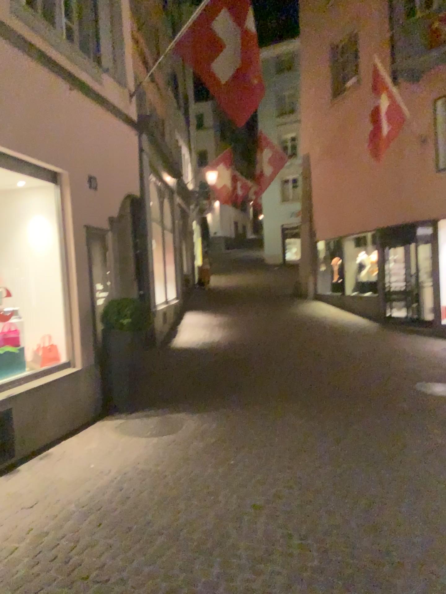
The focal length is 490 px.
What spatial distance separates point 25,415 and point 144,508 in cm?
164

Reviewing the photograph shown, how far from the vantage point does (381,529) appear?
3.15 meters

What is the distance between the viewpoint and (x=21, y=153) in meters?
4.40

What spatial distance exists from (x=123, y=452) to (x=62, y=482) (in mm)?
662

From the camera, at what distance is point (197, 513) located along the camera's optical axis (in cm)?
324

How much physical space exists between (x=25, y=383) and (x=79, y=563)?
2.15 metres

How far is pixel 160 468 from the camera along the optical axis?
3869mm

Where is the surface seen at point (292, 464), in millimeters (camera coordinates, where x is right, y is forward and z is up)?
(582, 4055, -1431)

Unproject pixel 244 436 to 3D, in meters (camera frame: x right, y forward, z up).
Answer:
(0.20, 4.60, -1.36)

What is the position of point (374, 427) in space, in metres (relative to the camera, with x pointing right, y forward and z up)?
(1.54, 4.98, -1.38)

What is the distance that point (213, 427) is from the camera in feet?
15.8

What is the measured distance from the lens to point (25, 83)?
444cm

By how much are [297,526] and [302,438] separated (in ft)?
4.98

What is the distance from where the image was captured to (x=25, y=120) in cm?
445

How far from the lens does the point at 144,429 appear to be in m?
4.72

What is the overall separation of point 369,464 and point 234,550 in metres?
1.75

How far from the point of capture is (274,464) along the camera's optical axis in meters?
4.04
